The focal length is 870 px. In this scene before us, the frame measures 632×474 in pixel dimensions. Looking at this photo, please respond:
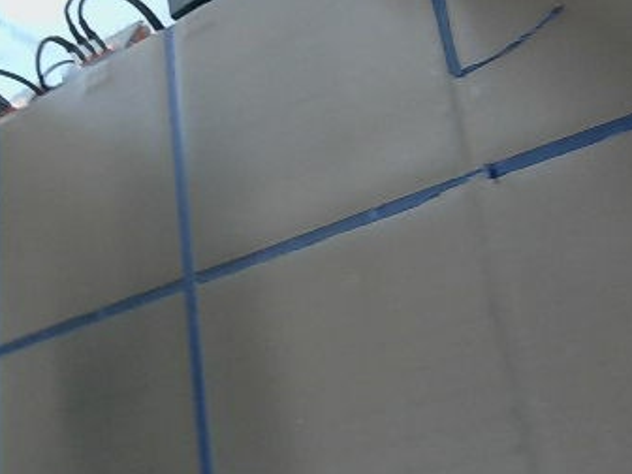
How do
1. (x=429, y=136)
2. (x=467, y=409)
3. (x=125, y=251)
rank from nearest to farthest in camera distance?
(x=467, y=409), (x=429, y=136), (x=125, y=251)

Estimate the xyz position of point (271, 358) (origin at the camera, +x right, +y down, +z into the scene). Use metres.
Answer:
(-0.031, 0.085, 0.621)

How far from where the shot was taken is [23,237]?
0.81m

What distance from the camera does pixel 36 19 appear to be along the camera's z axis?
1.01m

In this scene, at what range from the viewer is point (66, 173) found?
79.3 cm

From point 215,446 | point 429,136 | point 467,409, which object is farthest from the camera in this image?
point 215,446

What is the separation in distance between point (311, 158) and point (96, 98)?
259 mm

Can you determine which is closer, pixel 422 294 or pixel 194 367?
pixel 422 294

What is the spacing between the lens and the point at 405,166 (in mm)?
596

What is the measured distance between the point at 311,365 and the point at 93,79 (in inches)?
14.57

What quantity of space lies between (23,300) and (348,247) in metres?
0.34

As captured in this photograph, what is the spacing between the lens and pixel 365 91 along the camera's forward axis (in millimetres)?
627

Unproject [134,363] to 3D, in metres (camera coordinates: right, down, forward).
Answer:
(-0.144, 0.101, 0.694)

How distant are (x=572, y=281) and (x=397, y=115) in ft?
0.55

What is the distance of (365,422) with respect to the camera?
570 mm

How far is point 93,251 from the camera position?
750 millimetres

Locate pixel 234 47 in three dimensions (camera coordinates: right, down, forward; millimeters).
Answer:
(-67, -155, 710)

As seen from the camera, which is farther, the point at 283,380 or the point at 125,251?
the point at 125,251

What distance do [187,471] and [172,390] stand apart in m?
0.06

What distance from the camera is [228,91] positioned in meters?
0.70

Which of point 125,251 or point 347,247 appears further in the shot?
point 125,251

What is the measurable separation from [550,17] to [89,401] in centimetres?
45.7

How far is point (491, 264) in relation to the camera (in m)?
0.55
